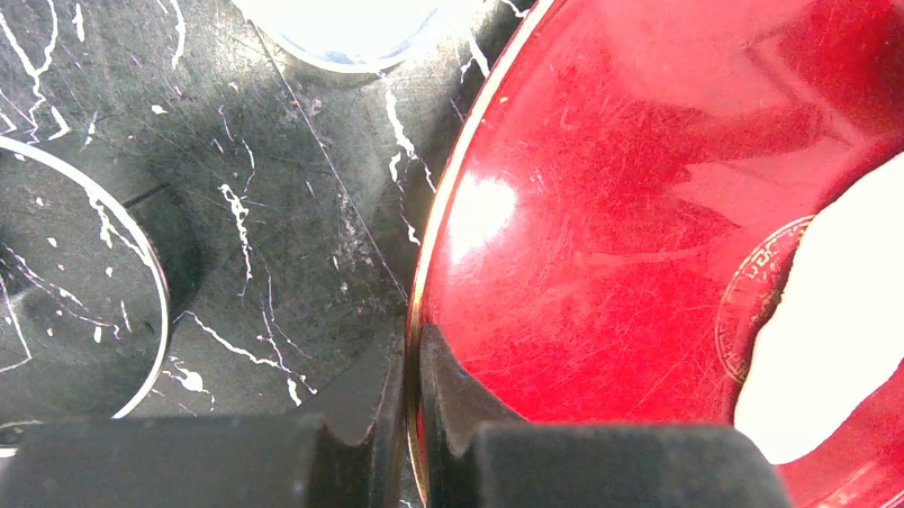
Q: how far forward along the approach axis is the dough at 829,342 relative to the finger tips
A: 0.6 inches
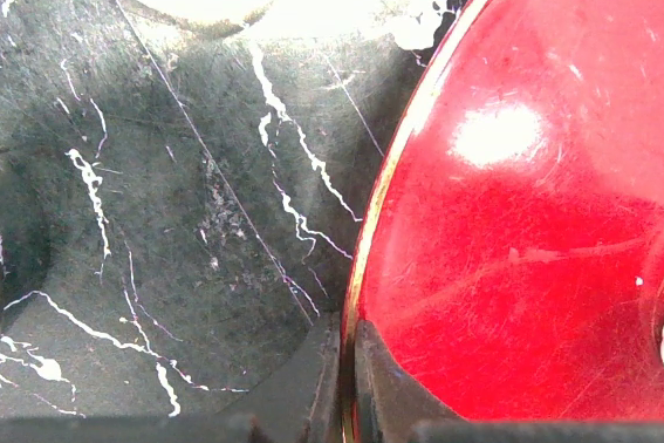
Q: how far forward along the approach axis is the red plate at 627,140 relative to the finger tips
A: 1.7 inches
